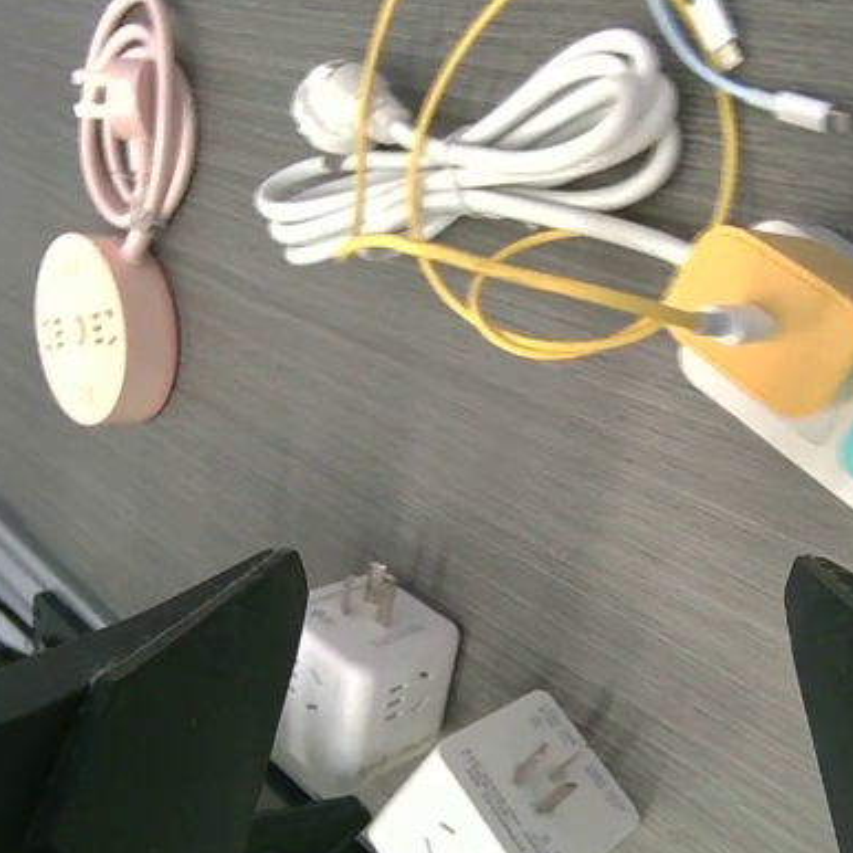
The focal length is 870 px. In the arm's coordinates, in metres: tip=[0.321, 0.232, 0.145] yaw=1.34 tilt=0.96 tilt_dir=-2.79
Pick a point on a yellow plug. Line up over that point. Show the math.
Yellow plug: pixel (834, 310)
Going straight down, the gripper lands at: (818, 492)
Gap right in the picture ≈ 0.030 m
Gap up in the picture ≈ 0.047 m
Picture right, in the arm's axes = (cos(yaw), sin(yaw)) = (cos(1.34), sin(1.34)) = (0.229, 0.973)
Picture up, in the arm's axes = (-sin(yaw), cos(yaw)) = (-0.973, 0.229)
Move = gap right * picture right + gap up * picture up = 0.030 * (0.229, 0.973) + 0.047 * (-0.973, 0.229) = (-0.039, 0.040) m
Target = tip + move = (0.321, 0.232) + (-0.039, 0.040) = (0.282, 0.272) m
Distance to move = sqrt((-0.039)^2 + 0.040^2) = 0.056 m
Lined up before moving (within 0.02 m)? 0.056 >= 0.02, so no
